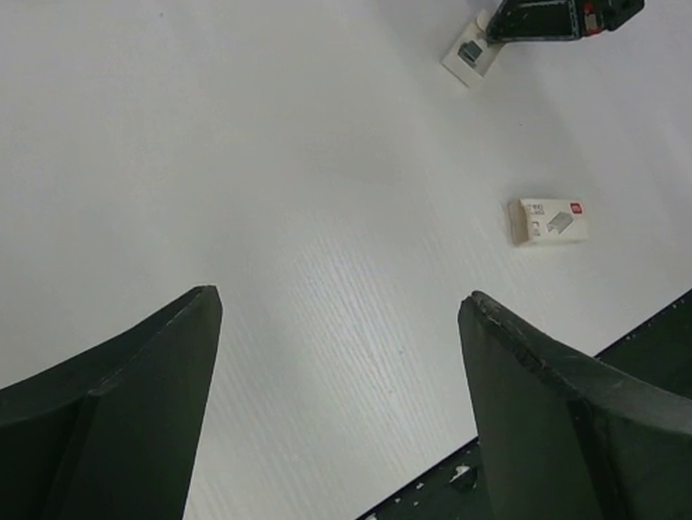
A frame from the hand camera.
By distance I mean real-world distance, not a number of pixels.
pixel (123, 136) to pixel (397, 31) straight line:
7.8 inches
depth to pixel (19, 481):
2.3 inches
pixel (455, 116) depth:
15.1 inches
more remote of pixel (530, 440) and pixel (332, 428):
pixel (332, 428)
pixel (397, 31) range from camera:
14.9 inches
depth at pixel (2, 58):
11.1 inches
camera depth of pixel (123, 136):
11.8 inches
